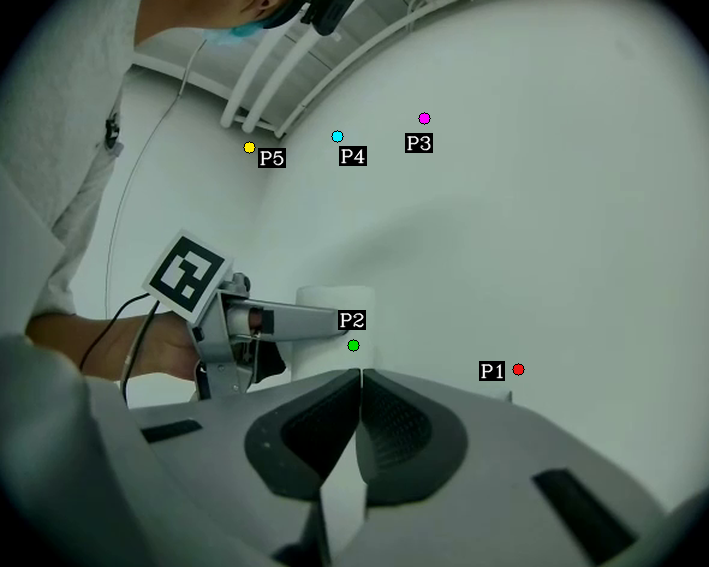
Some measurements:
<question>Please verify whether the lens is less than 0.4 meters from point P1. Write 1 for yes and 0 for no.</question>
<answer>1</answer>
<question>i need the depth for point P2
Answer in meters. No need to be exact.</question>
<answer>0.16</answer>
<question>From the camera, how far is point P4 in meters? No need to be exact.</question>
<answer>0.56</answer>
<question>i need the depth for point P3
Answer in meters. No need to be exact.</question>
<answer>0.30</answer>
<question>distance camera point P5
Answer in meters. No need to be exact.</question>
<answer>1.14</answer>
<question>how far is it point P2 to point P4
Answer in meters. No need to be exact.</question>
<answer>0.72</answer>
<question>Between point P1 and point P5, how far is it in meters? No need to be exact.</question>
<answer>1.86</answer>
